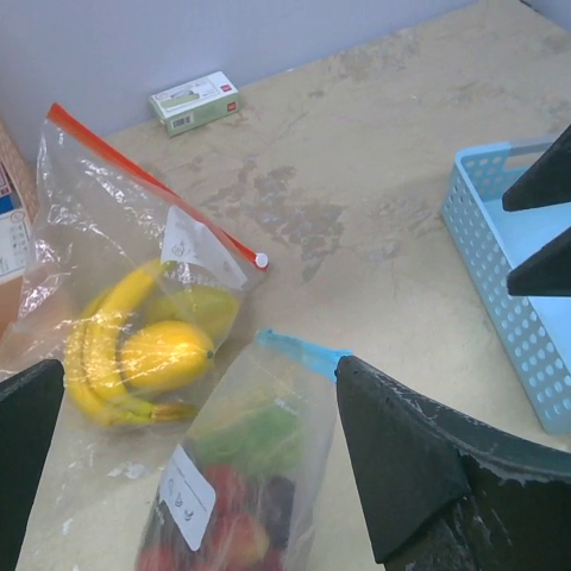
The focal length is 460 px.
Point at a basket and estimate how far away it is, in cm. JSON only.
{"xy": [546, 333], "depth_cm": 38.3}
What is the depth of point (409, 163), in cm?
58.8
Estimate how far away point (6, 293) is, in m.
0.444
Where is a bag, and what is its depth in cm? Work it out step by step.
Pixel: (137, 284)
Edge pixels: (81, 409), (159, 182)
Span in pixels = sqrt((159 - 81)^2 + (409 - 182)^2) = 240 px
True span: about 20.3 cm
Depth = focal length * true span / span in pixels = 460 * 20.3 / 240 = 38.9 cm
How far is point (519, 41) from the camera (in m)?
0.696
